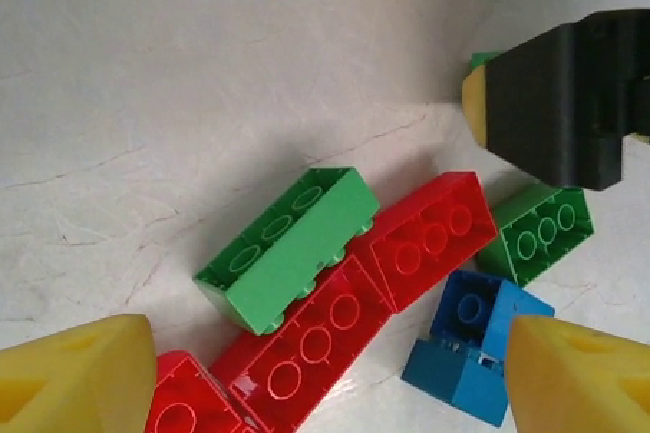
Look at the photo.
How long does the long green brick at [290, 247] measure from end to end in cm? A rough figure will do. Answer: 6 centimeters
Looking at this photo, what's the depth of the blue brick at [464, 347] in cm? A rough figure will do. Answer: 23 centimeters
The square green brick at [540, 232] is how far from the red brick at [428, 237] in cm? A rough figure will do. Answer: 7 centimeters
